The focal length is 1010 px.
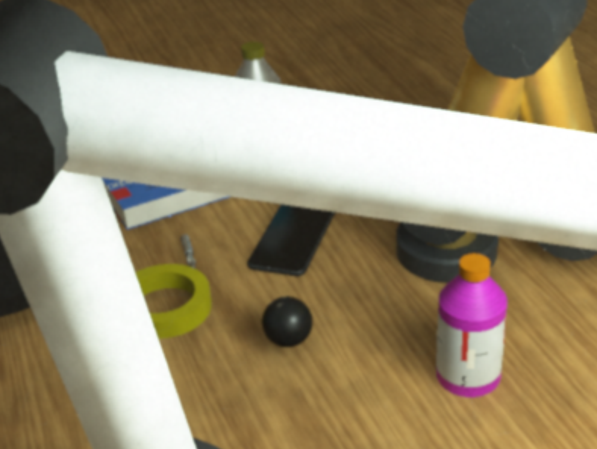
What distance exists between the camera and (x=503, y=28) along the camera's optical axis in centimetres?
98.7

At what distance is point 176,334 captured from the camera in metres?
1.15

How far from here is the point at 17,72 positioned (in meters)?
0.53

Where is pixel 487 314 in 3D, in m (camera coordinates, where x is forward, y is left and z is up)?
(0.979, -0.185, -0.089)

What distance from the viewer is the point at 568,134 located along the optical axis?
57.4cm

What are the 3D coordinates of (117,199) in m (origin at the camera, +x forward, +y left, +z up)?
(1.330, 0.236, 0.032)

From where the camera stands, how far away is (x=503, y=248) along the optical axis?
49.15 inches

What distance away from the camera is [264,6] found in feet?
6.29

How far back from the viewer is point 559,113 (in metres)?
1.06

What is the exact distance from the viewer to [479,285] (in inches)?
38.55

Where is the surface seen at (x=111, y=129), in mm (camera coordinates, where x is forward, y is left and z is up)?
(547, 100, 51)

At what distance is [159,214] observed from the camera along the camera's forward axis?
1343 millimetres
